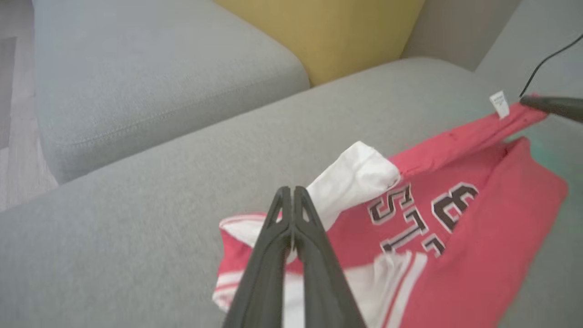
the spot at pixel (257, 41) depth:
0.551m
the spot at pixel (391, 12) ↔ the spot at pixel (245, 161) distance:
0.511m
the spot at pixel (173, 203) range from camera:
0.233m
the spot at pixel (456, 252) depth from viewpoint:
0.207m
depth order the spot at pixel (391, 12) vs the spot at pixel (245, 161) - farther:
The spot at pixel (391, 12)
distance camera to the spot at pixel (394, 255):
0.201m
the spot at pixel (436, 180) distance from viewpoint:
0.263m
